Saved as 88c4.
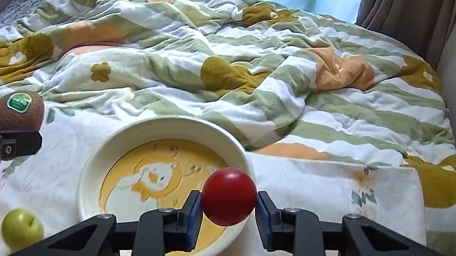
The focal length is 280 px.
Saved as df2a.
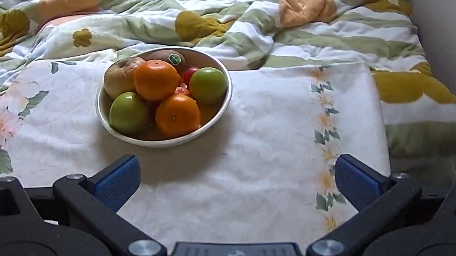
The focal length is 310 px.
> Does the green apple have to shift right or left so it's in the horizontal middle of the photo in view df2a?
Right.
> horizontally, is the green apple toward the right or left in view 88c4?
Left.
